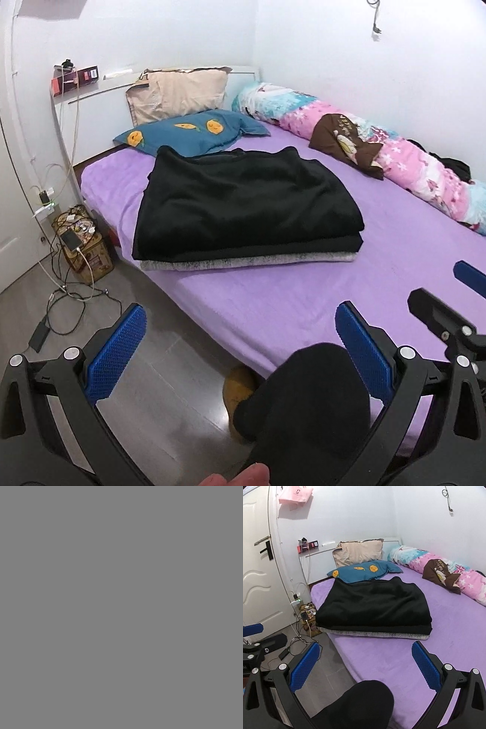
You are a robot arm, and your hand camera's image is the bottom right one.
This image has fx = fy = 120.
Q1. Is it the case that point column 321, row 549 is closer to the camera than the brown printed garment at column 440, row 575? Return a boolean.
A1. false

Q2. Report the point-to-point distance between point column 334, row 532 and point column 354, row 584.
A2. Estimated: 36.2 inches.

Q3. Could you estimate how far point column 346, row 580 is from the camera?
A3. About 40.5 inches.

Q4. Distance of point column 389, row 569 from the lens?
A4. The depth is 44.5 inches.

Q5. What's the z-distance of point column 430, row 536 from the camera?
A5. Roughly 44.4 inches.

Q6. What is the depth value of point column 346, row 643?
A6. Point column 346, row 643 sits about 20.3 inches away.

